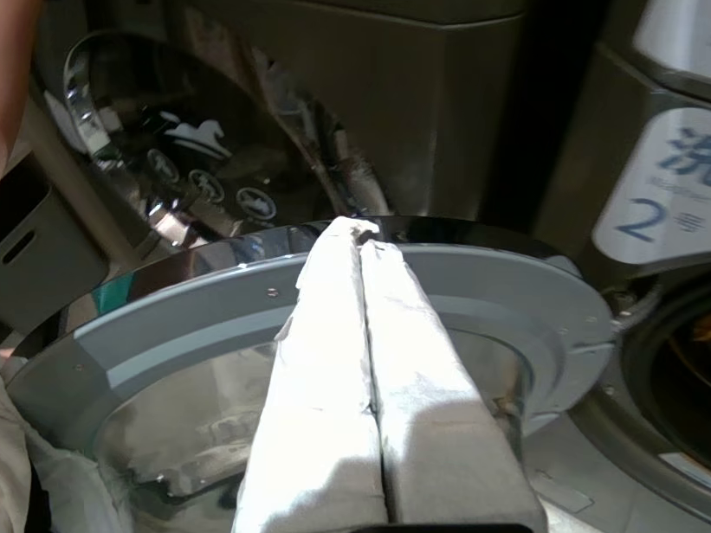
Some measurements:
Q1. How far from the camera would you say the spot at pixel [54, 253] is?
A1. 56.4 inches

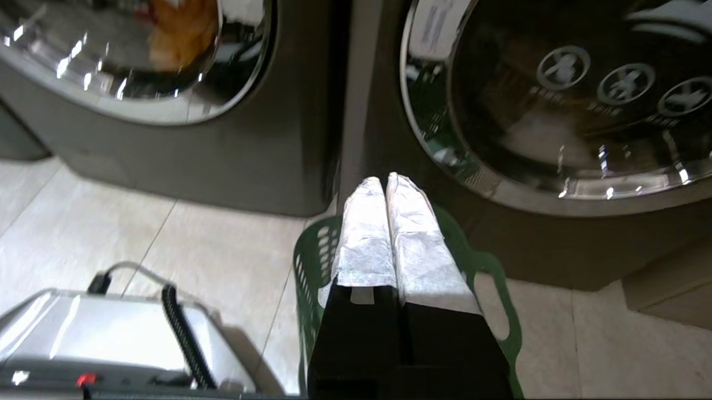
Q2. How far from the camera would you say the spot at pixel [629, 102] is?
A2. 20.2 inches

